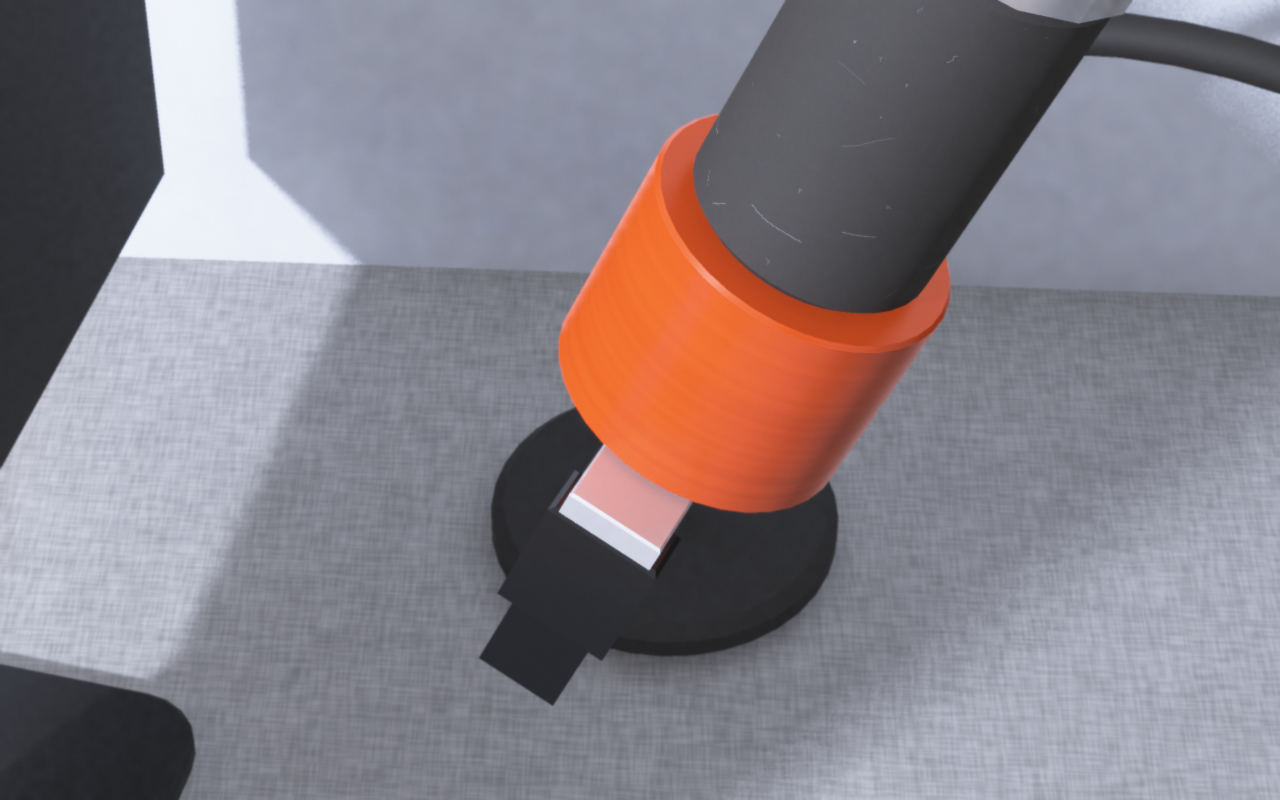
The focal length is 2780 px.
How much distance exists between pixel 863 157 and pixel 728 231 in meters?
0.033

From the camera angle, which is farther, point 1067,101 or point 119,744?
point 1067,101

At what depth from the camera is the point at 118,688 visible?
1014 mm

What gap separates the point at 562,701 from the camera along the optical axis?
1.030 meters

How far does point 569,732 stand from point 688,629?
5.9 centimetres

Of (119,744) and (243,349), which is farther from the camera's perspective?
(243,349)

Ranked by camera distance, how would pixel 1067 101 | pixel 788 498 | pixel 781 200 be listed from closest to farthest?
pixel 781 200, pixel 788 498, pixel 1067 101

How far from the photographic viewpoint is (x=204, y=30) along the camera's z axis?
1.117m

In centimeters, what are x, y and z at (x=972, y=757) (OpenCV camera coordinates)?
(12.2, 13.1, 101.7)

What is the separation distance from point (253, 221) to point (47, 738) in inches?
10.95

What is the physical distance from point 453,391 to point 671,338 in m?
0.652

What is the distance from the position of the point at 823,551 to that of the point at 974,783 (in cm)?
11.2

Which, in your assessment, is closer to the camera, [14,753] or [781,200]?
[781,200]

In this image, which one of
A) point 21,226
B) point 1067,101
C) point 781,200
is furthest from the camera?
point 1067,101

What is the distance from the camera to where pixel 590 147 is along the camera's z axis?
45.49 inches

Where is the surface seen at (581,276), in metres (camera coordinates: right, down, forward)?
(-0.025, -0.053, 1.201)

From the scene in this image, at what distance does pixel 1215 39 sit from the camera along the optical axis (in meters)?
0.848

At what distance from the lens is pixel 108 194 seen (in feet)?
3.428

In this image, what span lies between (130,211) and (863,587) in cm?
31.8

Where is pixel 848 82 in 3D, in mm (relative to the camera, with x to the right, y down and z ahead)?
(35, -53, 463)

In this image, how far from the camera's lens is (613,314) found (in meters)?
0.511

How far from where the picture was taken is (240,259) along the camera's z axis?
1.201 metres

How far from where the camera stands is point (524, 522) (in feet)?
3.510
